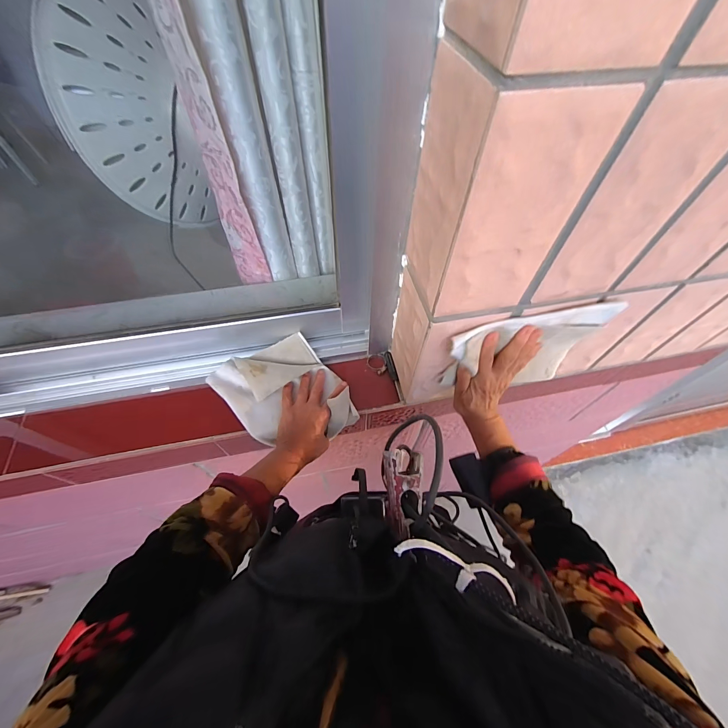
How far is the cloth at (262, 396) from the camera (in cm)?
53.0
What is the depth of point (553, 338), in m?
0.43
